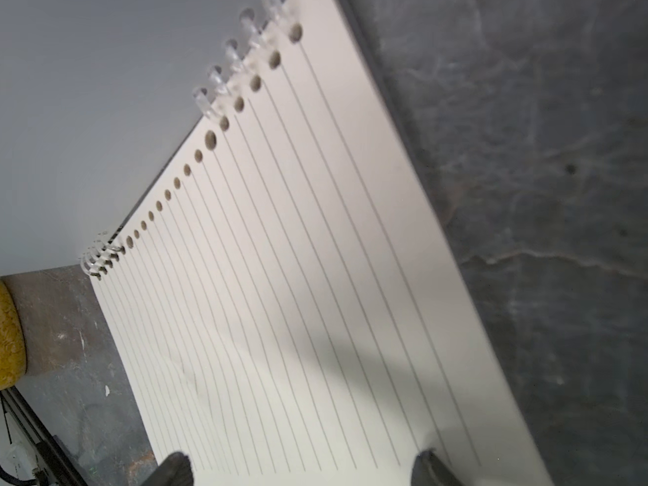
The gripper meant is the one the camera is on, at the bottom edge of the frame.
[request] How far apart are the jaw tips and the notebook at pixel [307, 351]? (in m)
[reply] 0.035
